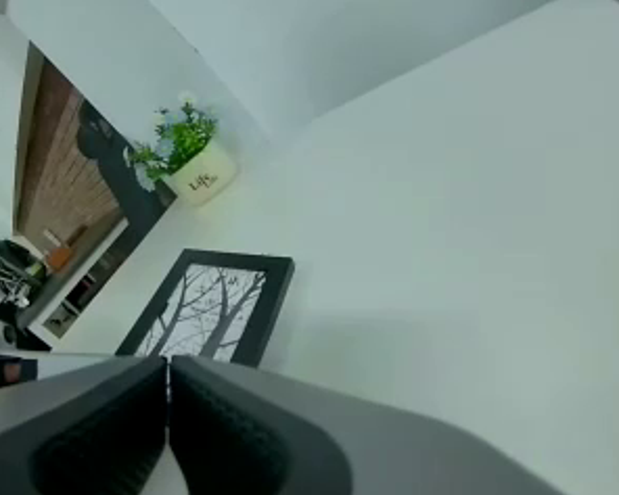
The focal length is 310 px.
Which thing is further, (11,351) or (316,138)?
(316,138)

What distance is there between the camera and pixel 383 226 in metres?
0.251

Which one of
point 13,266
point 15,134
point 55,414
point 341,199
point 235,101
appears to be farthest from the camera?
point 13,266

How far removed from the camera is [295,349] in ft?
0.691

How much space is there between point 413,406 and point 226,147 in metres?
0.502

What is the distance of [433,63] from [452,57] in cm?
2.8

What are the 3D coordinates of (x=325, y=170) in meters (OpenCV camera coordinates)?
(0.020, -0.087, 0.369)

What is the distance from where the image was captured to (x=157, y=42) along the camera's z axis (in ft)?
1.480

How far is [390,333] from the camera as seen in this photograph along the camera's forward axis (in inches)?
7.33

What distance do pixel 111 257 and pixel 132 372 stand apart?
1634 millimetres

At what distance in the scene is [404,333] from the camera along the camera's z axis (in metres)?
0.182

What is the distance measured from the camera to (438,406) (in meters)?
0.145

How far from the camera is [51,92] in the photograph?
0.909 metres

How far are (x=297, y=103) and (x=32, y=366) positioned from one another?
0.532 m

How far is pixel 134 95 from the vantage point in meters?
0.571

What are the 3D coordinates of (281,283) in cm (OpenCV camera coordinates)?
(-2.0, 2.7, 24.4)

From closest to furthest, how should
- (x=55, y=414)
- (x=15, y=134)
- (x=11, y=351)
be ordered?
(x=55, y=414)
(x=11, y=351)
(x=15, y=134)

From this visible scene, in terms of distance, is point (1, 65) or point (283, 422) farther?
point (1, 65)

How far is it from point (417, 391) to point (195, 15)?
57.2 centimetres

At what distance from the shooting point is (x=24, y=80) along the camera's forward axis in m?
0.713

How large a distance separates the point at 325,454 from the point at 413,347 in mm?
119

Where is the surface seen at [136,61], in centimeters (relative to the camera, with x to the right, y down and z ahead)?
(-31.6, -37.5, 49.4)

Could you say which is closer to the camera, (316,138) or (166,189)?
(316,138)
